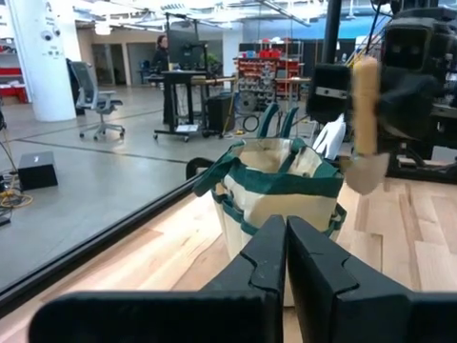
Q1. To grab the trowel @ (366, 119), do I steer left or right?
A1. Right.

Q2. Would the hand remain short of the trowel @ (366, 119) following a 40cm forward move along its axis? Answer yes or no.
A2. No.

